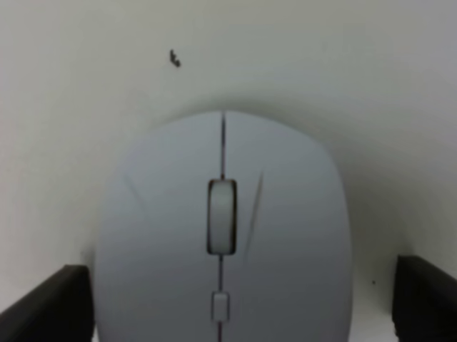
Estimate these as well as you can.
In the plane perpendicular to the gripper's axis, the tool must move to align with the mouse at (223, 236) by 0.2 inches left and 0.9 inches up.
